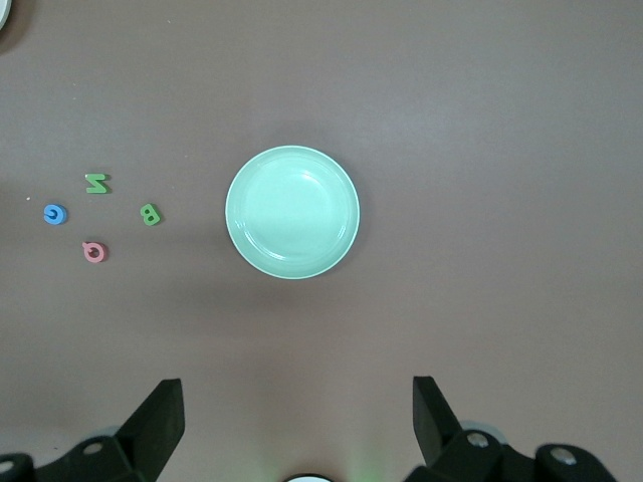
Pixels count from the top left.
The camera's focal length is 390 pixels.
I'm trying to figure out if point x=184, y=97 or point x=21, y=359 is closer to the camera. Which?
point x=184, y=97
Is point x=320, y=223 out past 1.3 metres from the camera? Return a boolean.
False
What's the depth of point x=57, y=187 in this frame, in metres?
0.605
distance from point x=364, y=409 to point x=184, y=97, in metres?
0.574
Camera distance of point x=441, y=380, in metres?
0.639
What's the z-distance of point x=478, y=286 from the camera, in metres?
0.608
